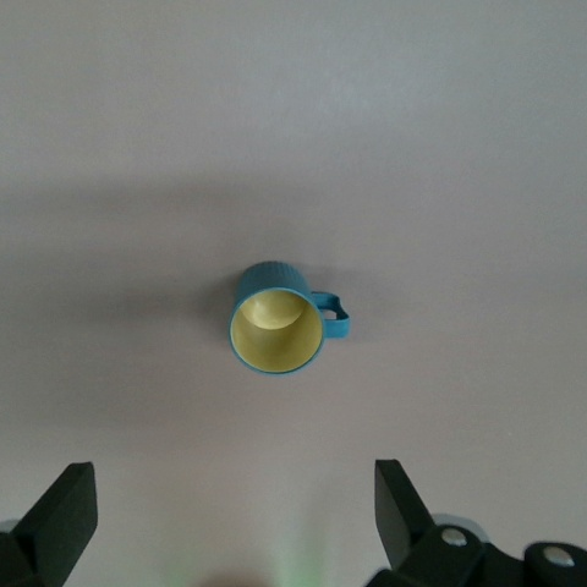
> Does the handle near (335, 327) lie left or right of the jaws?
right
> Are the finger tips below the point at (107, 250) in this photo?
yes
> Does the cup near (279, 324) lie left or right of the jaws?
right
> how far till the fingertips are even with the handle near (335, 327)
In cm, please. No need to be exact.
26
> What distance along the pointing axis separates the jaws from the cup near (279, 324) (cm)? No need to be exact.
34
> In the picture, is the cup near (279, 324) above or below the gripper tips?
above
